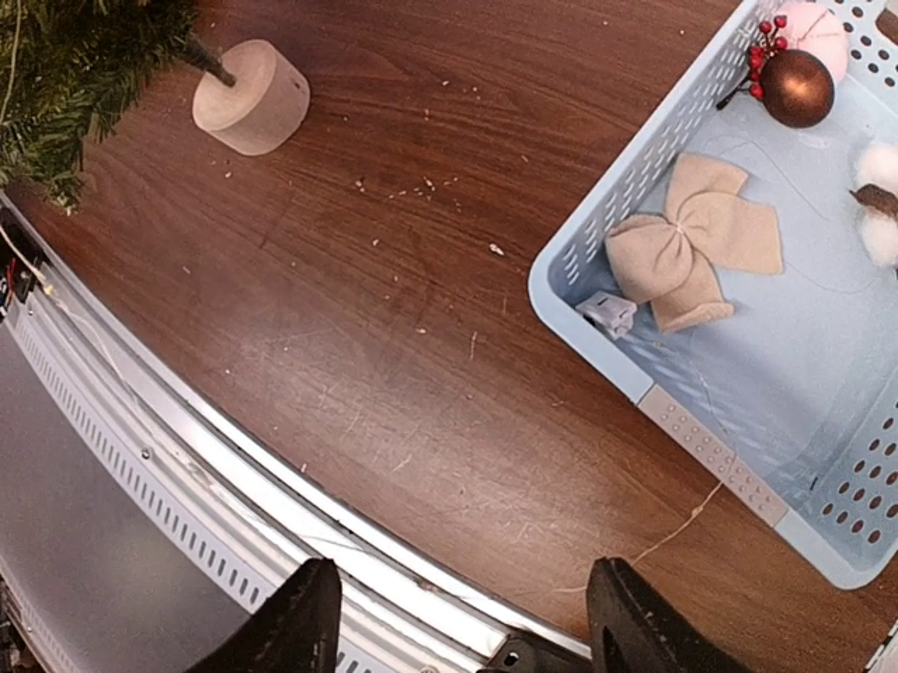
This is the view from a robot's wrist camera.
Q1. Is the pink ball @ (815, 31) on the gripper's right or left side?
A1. right

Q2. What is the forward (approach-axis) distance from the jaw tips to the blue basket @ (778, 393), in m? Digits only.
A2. 0.127

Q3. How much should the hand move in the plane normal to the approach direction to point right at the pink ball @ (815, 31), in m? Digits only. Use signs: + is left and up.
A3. (-0.215, 0.178)

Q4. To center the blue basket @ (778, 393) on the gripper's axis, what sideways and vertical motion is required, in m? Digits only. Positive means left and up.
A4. (-0.177, -0.033)

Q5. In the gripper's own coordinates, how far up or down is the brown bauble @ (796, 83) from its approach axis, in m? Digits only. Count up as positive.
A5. 0.137

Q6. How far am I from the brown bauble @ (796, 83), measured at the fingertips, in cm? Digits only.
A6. 28.8

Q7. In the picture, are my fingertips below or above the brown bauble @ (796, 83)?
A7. below

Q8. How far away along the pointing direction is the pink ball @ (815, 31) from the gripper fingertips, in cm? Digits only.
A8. 18.4

